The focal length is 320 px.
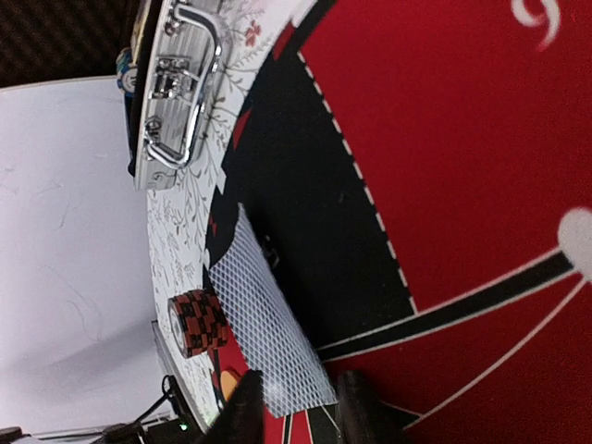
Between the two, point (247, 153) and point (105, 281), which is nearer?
point (247, 153)

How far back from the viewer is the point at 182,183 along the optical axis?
228 mm

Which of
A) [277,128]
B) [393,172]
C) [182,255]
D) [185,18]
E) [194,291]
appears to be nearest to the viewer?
[393,172]

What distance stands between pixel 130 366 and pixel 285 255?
1.912ft

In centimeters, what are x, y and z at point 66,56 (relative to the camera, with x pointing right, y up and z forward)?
(-27.2, 19.1, 26.6)

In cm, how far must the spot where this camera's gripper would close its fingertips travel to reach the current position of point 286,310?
2.7

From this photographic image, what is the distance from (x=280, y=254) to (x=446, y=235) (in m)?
0.069

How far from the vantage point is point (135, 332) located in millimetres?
501

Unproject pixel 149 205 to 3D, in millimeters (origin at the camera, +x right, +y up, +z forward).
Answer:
(-186, 18, 366)

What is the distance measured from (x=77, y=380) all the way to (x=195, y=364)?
1.345 feet

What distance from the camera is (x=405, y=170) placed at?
0.234ft

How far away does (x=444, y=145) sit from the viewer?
0.062m

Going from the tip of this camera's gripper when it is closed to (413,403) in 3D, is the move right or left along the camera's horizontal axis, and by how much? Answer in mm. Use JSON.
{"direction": "right", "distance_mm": 31}

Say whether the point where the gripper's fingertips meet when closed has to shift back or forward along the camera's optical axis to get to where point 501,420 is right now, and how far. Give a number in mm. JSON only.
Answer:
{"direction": "back", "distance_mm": 41}

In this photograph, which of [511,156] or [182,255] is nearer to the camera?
[511,156]

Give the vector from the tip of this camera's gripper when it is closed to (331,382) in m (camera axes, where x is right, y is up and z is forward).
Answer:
(0.010, -0.004, 0.005)

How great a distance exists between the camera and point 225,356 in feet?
0.619

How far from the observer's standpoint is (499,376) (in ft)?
0.176

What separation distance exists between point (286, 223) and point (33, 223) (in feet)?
1.437

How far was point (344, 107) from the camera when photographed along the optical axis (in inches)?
3.33

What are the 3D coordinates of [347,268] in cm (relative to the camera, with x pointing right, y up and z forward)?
(1.5, -1.4, 9.1)

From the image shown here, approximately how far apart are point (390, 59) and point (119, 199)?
44.6 centimetres

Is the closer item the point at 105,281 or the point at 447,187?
the point at 447,187

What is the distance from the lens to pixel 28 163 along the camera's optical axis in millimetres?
313

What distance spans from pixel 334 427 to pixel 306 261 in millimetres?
67

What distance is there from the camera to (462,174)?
59 mm

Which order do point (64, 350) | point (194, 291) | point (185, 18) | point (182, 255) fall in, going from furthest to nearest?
point (64, 350)
point (182, 255)
point (194, 291)
point (185, 18)
